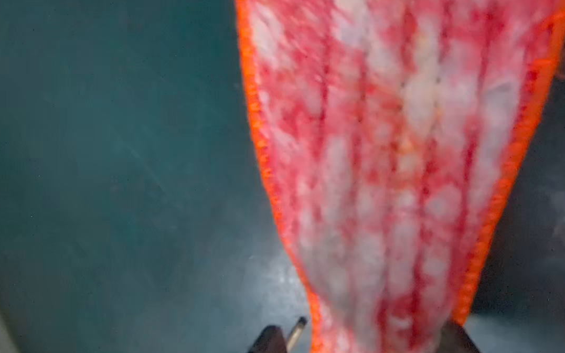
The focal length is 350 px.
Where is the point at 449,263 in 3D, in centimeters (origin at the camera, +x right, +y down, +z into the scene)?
(4.0, 1.9, 8.0)

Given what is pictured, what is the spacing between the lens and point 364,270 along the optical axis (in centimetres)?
8.6

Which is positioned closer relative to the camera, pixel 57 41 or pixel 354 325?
pixel 354 325

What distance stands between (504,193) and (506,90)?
2.2 cm

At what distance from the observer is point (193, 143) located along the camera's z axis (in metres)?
0.121

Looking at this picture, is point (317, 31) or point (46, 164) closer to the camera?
point (317, 31)

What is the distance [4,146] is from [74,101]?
0.044 metres

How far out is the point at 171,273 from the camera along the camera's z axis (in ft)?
0.477

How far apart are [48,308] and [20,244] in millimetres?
30

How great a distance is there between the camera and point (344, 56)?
2.94 inches

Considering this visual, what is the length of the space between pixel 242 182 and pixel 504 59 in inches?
3.23

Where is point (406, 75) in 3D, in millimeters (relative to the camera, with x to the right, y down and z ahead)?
(27, -20, 71)

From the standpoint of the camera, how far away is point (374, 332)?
3.57 inches

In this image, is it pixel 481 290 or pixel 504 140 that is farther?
pixel 481 290

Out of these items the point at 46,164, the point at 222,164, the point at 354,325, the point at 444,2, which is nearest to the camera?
the point at 444,2

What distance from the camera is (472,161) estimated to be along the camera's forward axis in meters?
0.072

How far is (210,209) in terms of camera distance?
0.418 feet

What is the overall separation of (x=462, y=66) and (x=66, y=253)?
16.7 centimetres

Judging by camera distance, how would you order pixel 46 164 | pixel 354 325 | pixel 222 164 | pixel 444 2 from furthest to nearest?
1. pixel 46 164
2. pixel 222 164
3. pixel 354 325
4. pixel 444 2

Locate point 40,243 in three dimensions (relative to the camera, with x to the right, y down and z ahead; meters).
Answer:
(-0.099, 0.025, 0.172)

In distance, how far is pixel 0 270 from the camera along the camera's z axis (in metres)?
0.191

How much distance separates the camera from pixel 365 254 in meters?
0.085
